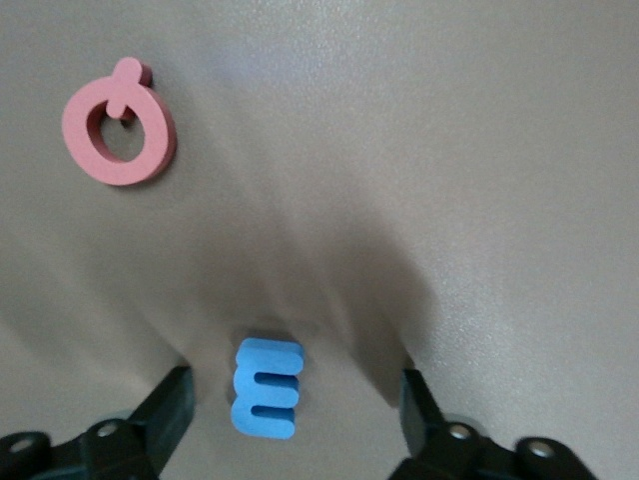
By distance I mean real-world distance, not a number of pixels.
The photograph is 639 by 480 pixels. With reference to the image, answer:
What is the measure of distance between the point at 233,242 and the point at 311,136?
0.045 metres

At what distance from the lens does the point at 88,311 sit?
0.140 m

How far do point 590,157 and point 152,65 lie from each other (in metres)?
0.147

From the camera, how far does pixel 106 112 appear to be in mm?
124

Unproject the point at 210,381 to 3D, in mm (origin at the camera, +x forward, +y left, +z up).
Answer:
(147, 43, -52)

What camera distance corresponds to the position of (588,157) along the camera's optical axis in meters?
0.130

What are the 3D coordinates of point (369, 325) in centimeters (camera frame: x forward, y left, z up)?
(14.3, -1.7, -3.0)

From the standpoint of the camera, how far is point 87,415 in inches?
5.90

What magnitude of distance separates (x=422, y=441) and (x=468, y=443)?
0.021m

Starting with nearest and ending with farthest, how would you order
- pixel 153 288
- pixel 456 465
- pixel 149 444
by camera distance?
pixel 456 465 < pixel 149 444 < pixel 153 288

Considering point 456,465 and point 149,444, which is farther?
point 149,444

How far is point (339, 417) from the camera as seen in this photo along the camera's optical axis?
0.152m

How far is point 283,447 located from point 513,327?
0.333 ft

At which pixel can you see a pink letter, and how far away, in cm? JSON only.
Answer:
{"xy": [117, 134], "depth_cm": 12.6}

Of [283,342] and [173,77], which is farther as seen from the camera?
[283,342]

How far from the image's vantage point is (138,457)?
3.76 inches

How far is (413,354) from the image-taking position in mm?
146

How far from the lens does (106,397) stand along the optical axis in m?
0.148
